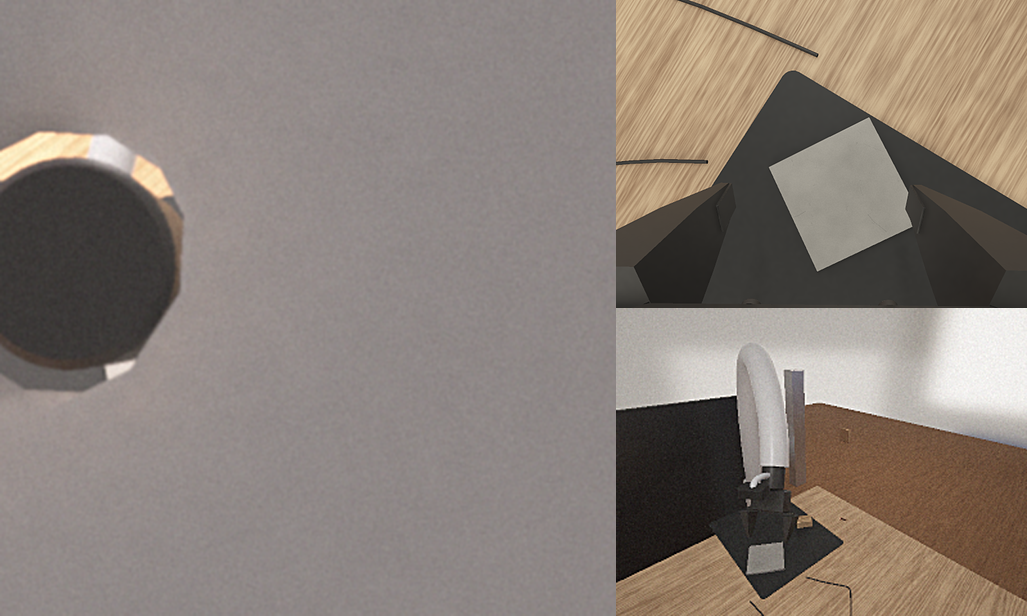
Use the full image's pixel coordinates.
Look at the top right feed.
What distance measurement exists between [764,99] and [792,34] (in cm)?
6.1

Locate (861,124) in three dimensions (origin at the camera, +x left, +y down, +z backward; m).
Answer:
(-0.032, -0.023, -0.196)

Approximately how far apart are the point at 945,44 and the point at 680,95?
233 millimetres

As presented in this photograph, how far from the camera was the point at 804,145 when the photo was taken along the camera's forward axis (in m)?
0.20

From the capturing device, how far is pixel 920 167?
19.5cm

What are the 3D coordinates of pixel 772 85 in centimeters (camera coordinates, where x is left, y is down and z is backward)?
(4.3, -5.9, -21.3)

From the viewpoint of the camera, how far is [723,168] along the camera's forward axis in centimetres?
20.8

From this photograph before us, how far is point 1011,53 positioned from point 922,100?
0.08 meters

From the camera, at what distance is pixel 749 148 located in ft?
0.68

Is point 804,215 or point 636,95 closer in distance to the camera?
point 804,215

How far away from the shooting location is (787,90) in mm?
208

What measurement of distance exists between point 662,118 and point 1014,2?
12.39 inches

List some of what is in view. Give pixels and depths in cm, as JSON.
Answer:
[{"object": "tile", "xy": [843, 194], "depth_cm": 19.3}]

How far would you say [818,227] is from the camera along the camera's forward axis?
7.61 inches

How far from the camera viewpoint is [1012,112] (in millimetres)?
194

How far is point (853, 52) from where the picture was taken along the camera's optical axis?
0.684 feet
